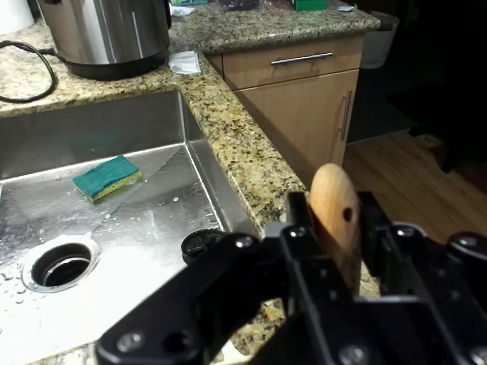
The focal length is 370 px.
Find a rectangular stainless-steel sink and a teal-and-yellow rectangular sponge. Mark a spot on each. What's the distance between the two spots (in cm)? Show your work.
Rectangular stainless-steel sink: pixel (131, 124), depth ≈ 78.6 cm
Teal-and-yellow rectangular sponge: pixel (108, 177), depth ≈ 74.3 cm
Difference in the image plane ≈ 11.6 cm
Depth difference = 78.6 - 74.3 = 4.3 cm
Total distance = √(difference in the image plane² + depth difference²) = √(11.6² + 4.3²) = 12.4 cm
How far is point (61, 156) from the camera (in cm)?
77.0
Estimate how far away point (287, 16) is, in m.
1.120
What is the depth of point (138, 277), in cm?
59.6
